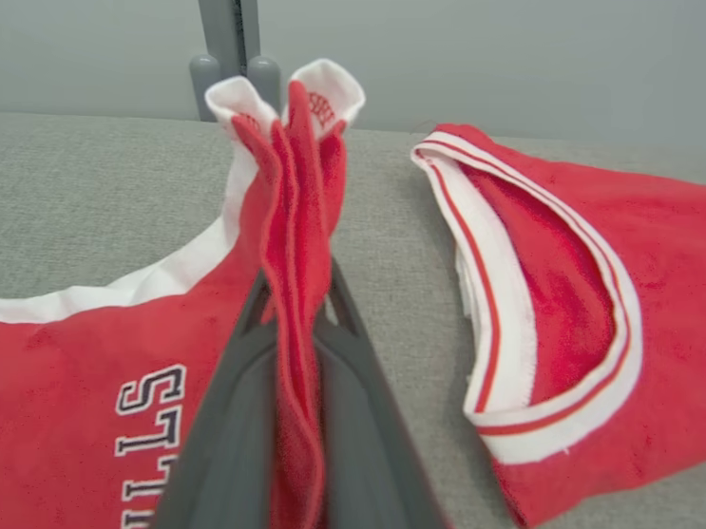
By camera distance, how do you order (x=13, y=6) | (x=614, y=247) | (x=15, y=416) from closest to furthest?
1. (x=15, y=416)
2. (x=614, y=247)
3. (x=13, y=6)

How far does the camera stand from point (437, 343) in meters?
0.212

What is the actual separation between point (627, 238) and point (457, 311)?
0.083 metres

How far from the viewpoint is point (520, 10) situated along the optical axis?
1.567 feet

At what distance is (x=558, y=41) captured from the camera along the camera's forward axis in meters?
0.504

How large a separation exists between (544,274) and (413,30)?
0.387 m

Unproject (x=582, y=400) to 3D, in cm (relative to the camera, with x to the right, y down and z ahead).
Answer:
(8.1, 4.8, 17.5)

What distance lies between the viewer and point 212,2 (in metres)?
0.471

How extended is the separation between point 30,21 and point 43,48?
35mm

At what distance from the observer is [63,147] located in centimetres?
27.4

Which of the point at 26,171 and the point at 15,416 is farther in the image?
the point at 26,171

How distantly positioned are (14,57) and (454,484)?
2.188 feet

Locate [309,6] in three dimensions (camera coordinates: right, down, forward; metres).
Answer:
(-0.046, -0.274, 0.475)

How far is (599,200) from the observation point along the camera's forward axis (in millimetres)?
237

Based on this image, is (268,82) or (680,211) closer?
(680,211)

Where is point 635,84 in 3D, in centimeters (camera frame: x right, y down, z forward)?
(31.8, -20.5, 54.4)

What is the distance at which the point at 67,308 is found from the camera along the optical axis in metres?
0.186

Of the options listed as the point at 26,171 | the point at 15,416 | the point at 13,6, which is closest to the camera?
the point at 15,416

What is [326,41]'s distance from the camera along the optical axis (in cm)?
50.9

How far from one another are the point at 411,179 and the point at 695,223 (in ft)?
0.455

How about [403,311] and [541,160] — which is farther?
[541,160]

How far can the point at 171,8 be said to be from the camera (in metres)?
0.473

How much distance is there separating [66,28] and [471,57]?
0.467m
